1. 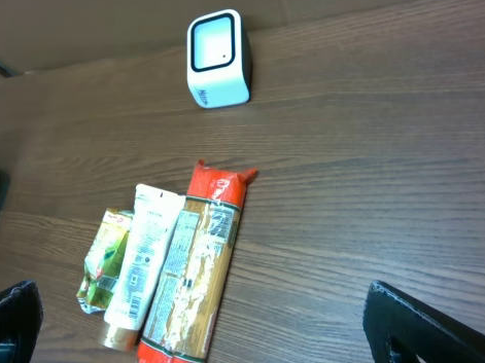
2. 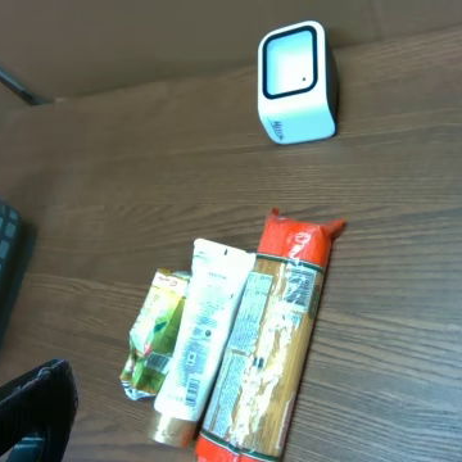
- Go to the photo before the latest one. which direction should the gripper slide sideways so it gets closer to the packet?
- left
